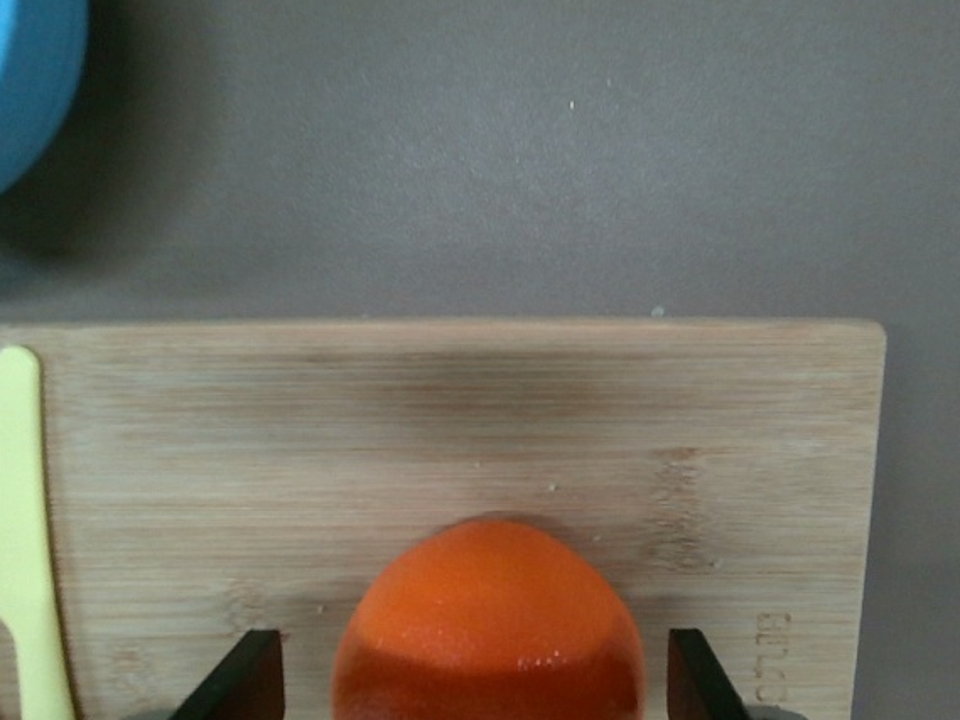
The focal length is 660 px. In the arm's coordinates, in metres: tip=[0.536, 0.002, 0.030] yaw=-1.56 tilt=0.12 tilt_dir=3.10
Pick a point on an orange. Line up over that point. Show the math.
Orange: pixel (488, 660)
Where the gripper would land: (477, 643)
Error right in the image ≈ 0.004 m
Error up in the image ≈ 0.013 m, after correcting for the viewing angle (in raw pixels, the point is below the landing spot)
Image right, in the arm's axes = (cos(yaw), sin(yaw)) = (cos(-1.56), sin(-1.56)) = (0.011, -1.000)
Image up, in the arm's axes = (-sin(yaw), cos(yaw)) = (1.000, 0.011)
Move = error right * image right + error up * image up = 0.004 * (0.011, -1.000) + 0.013 * (1.000, 0.011) = (0.013, -0.004) m
Target = tip + move = (0.536, 0.002) + (0.013, -0.004) = (0.549, -0.002) m
Length of the move = sqrt(0.013^2 + (-0.004)^2) = 0.014 m
Lined up before the move (within 0.02 m)? 0.014 < 0.02, so yes
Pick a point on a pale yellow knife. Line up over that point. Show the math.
Pale yellow knife: pixel (19, 542)
Where the gripper would land: (477, 643)
Error right in the image ≈ -0.126 m
Error up in the image ≈ 0.021 m
Image right, in the arm's axes = (cos(yaw), sin(yaw)) = (cos(-1.56), sin(-1.56)) = (0.011, -1.000)
Image up, in the arm's axes = (-sin(yaw), cos(yaw)) = (1.000, 0.011)
Move = error right * image right + error up * image up = -0.126 * (0.011, -1.000) + 0.021 * (1.000, 0.011) = (0.020, 0.126) m
Target = tip + move = (0.536, 0.002) + (0.020, 0.126) = (0.556, 0.128) m
Length of the move = sqrt(0.020^2 + 0.126^2) = 0.128 m
Lined up before the move (within 0.02 m)? 0.128 >= 0.02, so no
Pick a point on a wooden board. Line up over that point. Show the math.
Wooden board: pixel (481, 440)
Where the gripper would land: (477, 643)
Error right in the image ≈ 0.001 m
Error up in the image ≈ 0.047 m
Image right, in the arm's axes = (cos(yaw), sin(yaw)) = (cos(-1.56), sin(-1.56)) = (0.011, -1.000)
Image up, in the arm's axes = (-sin(yaw), cos(yaw)) = (1.000, 0.011)
Move = error right * image right + error up * image up = 0.001 * (0.011, -1.000) + 0.047 * (1.000, 0.011) = (0.047, 0.000) m
Target = tip + move = (0.536, 0.002) + (0.047, 0.000) = (0.583, 0.002) m
Length of the move = sqrt(0.047^2 + 0.000^2) = 0.047 m
Lined up before the move (within 0.02 m)? 0.047 >= 0.02, so no
